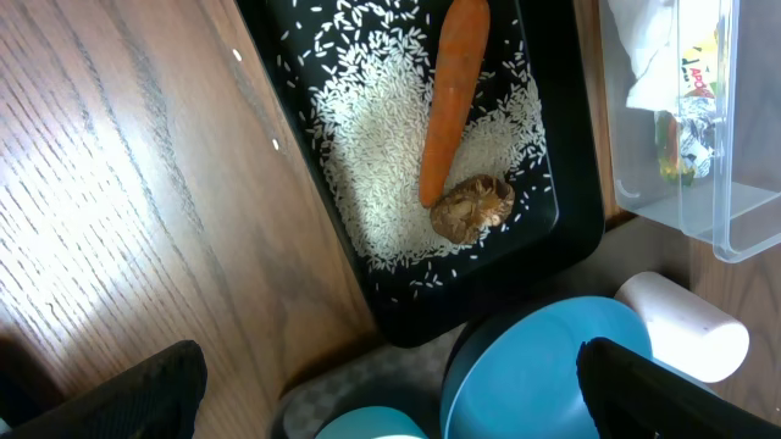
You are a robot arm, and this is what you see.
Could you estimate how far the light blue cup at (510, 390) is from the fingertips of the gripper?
32.5 cm

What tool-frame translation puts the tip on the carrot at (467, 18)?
right by 4.4 cm / up by 7.7 cm / forward by 19.2 cm

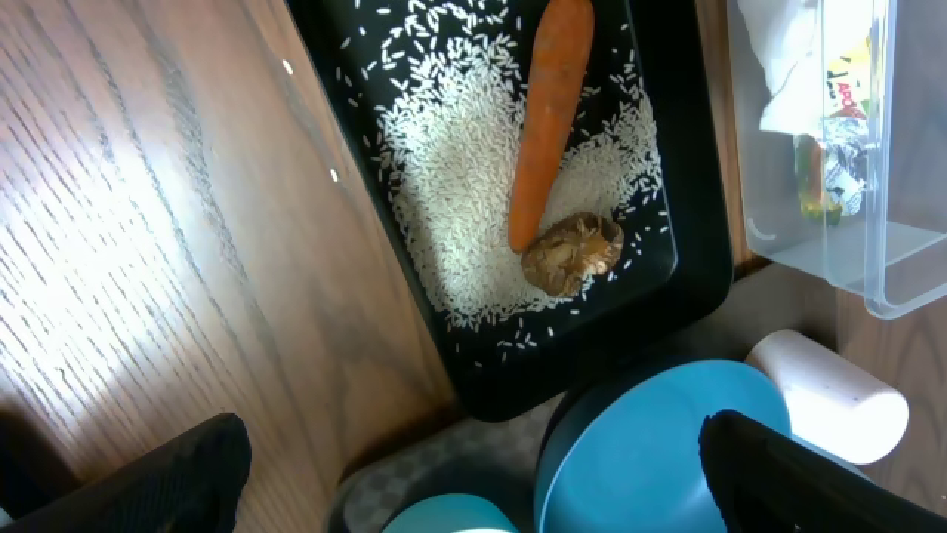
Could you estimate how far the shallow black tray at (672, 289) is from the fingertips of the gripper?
27.0 cm

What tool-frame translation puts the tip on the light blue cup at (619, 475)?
right by 11.1 cm / down by 23.8 cm / forward by 19.3 cm

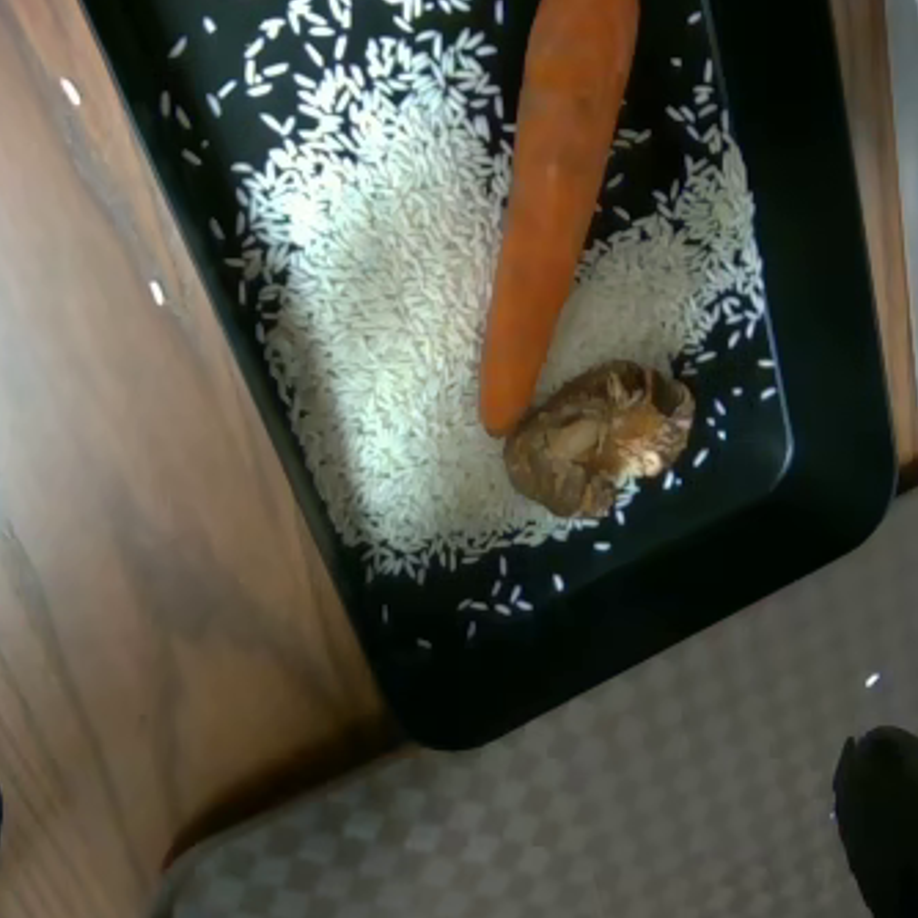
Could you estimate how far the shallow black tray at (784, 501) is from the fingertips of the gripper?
27.2 cm

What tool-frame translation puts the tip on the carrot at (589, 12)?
right by 4.4 cm / up by 7.6 cm / forward by 19.3 cm

